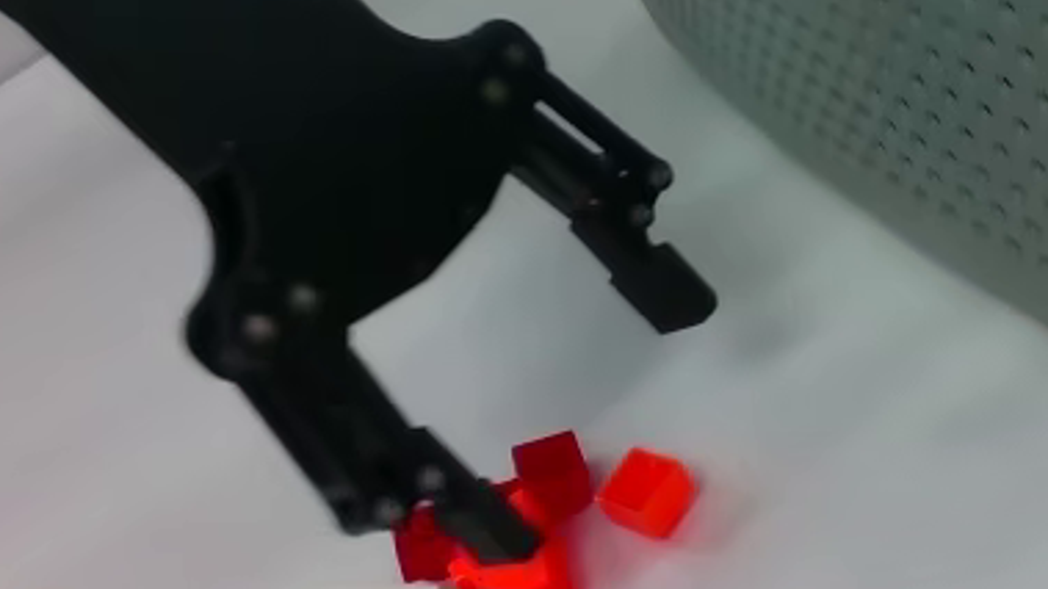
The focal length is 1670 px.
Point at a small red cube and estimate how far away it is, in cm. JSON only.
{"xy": [645, 488], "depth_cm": 37.3}
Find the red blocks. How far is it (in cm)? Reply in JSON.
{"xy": [510, 579], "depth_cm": 36.9}
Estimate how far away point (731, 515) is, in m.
0.374
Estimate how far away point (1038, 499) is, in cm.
34.1
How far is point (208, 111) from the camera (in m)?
0.312
